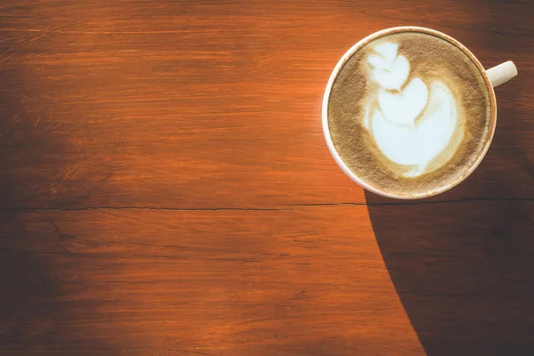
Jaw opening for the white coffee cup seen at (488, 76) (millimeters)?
Roughly 97 millimeters.
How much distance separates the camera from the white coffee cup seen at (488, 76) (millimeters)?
Roughly 307 millimeters.
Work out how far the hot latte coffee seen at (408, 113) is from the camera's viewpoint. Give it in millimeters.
Roughly 300 millimeters.
